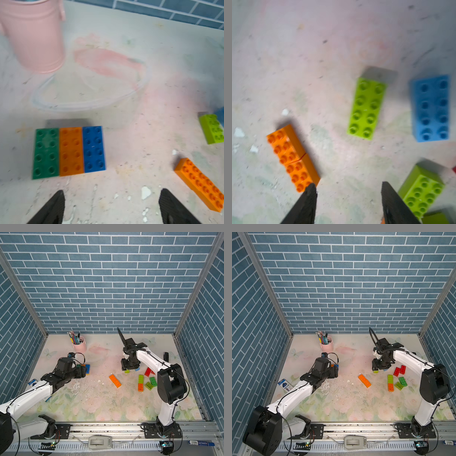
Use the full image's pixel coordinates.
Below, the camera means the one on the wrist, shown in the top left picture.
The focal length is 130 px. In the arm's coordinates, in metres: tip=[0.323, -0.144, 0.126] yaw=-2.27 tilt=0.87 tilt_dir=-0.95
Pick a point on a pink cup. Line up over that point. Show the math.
Pink cup: at (30, 38)
Going straight down, the gripper lands at: (90, 180)
Gap right in the picture: about -0.113 m
Gap up in the picture: about 0.193 m
Picture right, in the arm's axes = (cos(yaw), sin(yaw)) = (cos(-2.27), sin(-2.27)) = (-0.644, -0.765)
Picture up, in the arm's axes = (-sin(yaw), cos(yaw)) = (0.765, -0.644)
Move = gap right * picture right + gap up * picture up = -0.113 * (-0.644, -0.765) + 0.193 * (0.765, -0.644) = (0.220, -0.038) m
Target = tip + move = (0.323, -0.144) + (0.220, -0.038) = (0.543, -0.182) m
Length of the move = sqrt(0.220^2 + (-0.038)^2) = 0.223 m
Lined up before the move (within 0.02 m)? 0.223 >= 0.02, so no
